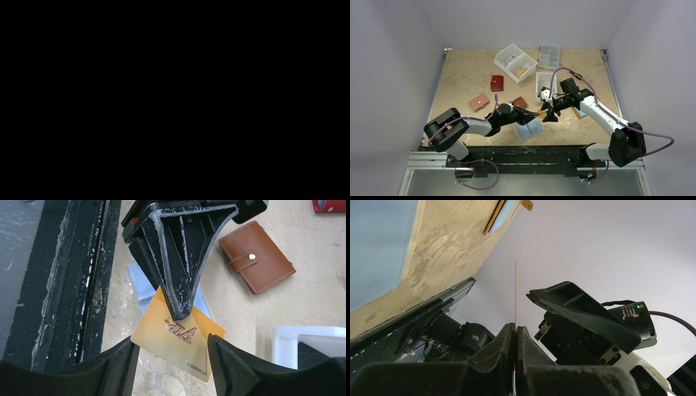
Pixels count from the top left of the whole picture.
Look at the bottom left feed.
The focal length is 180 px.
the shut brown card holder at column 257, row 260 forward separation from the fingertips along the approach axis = 5 inches
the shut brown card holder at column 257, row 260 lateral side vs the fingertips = right
